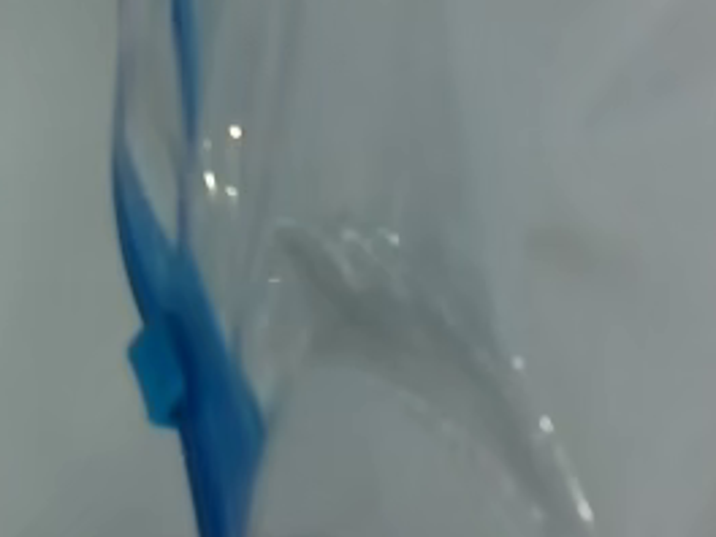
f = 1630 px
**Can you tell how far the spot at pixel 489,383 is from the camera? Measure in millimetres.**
Approximately 309 millimetres.

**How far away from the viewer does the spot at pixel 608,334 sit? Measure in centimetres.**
About 28.4 centimetres.

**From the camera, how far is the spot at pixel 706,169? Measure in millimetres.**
Looks like 260 millimetres.

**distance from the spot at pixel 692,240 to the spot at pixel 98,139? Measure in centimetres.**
Somewhere around 18.1 centimetres.

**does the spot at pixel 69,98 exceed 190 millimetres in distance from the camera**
Yes.

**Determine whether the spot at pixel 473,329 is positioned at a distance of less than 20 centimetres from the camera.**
No.

